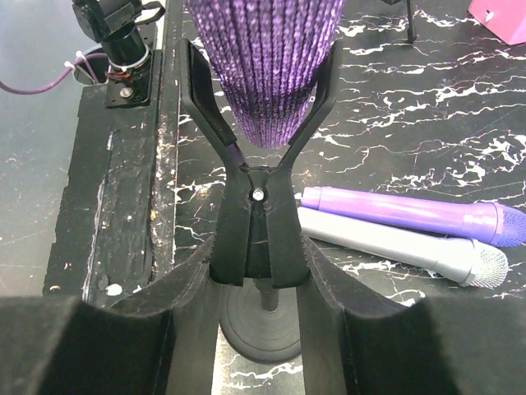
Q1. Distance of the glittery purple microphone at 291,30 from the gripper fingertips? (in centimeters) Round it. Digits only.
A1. 9

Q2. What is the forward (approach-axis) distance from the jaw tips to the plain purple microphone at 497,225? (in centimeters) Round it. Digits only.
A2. 11

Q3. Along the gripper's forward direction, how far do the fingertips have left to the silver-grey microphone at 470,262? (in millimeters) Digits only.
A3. 74

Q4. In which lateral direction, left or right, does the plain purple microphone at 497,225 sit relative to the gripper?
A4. right

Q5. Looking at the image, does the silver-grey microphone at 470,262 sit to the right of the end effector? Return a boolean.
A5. True

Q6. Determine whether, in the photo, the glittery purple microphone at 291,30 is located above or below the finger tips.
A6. Above

